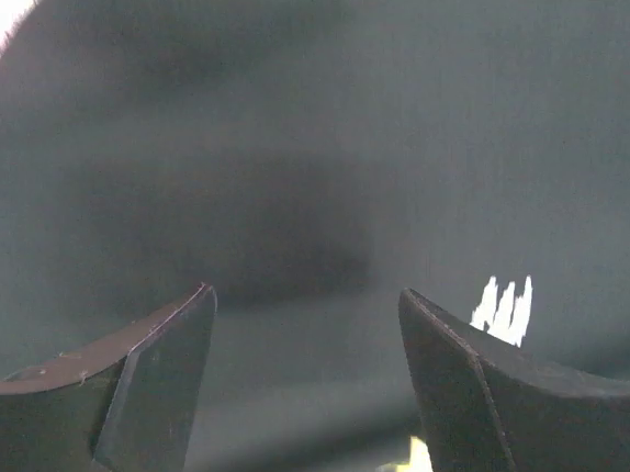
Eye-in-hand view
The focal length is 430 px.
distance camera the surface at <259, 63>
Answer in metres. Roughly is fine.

about 0.14 m

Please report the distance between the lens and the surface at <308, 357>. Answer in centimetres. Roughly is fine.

about 18 cm

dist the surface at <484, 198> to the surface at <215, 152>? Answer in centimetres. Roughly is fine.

about 10 cm

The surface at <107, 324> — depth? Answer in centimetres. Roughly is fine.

about 16 cm

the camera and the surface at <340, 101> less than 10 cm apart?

no

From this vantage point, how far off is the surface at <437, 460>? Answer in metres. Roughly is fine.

about 0.10 m

